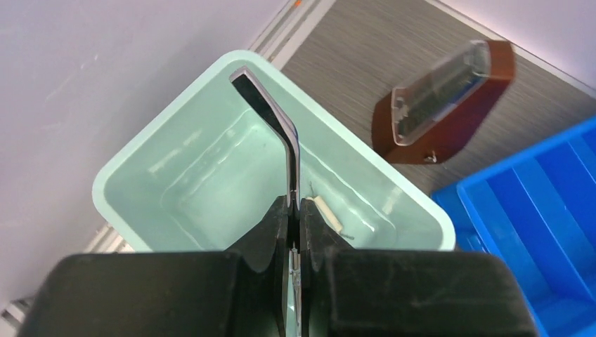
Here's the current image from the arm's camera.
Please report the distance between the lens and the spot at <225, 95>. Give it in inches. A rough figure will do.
Approximately 13 inches.
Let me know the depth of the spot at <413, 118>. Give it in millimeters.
About 352 millimeters from the camera.
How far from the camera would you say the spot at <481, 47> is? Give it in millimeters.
Close to 254 millimeters.
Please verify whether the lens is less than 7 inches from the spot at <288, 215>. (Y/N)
Y
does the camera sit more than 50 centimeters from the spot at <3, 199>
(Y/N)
N
